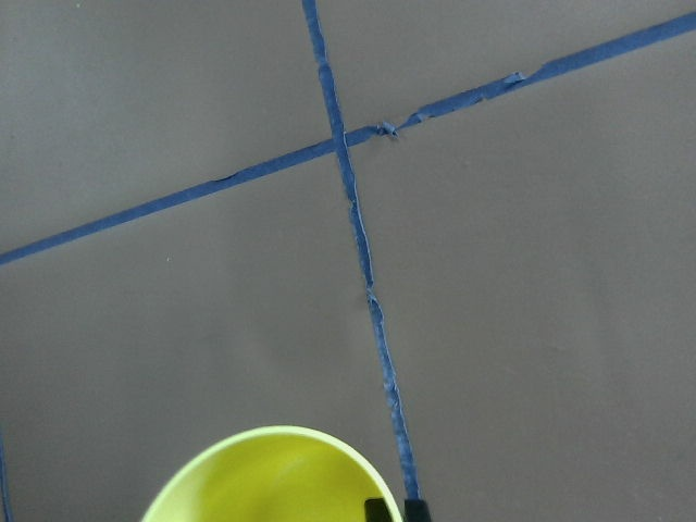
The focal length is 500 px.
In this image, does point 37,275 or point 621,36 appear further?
point 37,275

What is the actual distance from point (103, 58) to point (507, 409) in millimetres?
433

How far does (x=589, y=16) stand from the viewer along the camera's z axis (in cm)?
30.2

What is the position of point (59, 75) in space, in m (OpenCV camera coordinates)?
(-0.266, -0.168, 0.459)

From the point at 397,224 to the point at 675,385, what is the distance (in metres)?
0.189

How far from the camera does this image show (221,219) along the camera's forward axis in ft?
1.293

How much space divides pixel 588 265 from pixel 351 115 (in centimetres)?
18.5

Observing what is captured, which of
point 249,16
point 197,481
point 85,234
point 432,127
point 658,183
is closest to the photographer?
point 197,481

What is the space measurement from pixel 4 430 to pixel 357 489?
1.442 ft

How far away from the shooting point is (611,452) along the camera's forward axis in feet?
0.967

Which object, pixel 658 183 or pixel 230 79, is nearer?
pixel 658 183

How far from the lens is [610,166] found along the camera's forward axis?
297mm

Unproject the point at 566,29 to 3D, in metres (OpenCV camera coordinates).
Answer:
(0.132, -0.140, 0.306)

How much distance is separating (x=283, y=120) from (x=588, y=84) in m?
0.207

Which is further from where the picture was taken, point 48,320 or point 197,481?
point 48,320

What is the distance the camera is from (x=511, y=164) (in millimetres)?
317

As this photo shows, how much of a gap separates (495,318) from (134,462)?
1.054 feet

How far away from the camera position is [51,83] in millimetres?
462

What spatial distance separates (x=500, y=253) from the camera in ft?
1.045

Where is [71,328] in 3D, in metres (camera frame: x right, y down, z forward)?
(-0.249, 0.062, 0.450)

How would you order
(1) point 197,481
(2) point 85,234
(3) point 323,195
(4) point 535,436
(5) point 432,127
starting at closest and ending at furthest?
1. (1) point 197,481
2. (4) point 535,436
3. (5) point 432,127
4. (3) point 323,195
5. (2) point 85,234

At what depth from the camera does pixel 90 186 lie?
1.454 feet

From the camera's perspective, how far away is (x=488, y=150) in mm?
322
